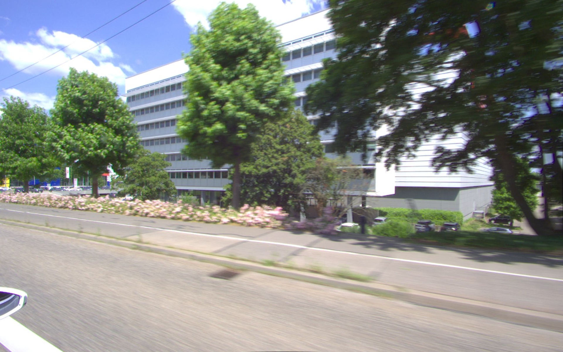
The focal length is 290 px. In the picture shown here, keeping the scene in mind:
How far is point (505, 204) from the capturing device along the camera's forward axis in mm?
44651

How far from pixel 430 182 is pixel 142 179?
145ft

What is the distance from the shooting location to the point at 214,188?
52039 millimetres

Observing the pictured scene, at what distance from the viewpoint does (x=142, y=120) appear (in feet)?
212

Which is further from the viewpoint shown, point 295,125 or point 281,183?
point 295,125

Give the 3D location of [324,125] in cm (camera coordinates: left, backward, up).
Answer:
(-160, -1090, 203)

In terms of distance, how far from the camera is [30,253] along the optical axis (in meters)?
6.47

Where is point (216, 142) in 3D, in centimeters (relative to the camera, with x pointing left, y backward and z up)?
(251, -1099, 144)

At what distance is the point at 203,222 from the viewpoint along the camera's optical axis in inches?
410

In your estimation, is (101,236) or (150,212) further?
(150,212)

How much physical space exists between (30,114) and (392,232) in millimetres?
30777

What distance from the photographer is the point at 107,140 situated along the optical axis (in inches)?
640

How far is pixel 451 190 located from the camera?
46920 millimetres

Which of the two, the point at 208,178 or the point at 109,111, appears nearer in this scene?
the point at 109,111

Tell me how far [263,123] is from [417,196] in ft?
152

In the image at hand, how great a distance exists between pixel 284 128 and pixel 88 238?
1825 centimetres

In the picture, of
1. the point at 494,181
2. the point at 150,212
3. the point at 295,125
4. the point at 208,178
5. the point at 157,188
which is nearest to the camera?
the point at 150,212

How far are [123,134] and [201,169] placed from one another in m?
34.6

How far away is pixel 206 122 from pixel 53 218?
833 centimetres

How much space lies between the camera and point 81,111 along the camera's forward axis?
52.4 feet

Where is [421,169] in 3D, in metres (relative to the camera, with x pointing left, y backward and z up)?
(-23.58, -48.62, 1.87)

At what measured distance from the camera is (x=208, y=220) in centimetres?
1020

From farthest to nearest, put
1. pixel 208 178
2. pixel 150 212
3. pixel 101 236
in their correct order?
pixel 208 178
pixel 150 212
pixel 101 236
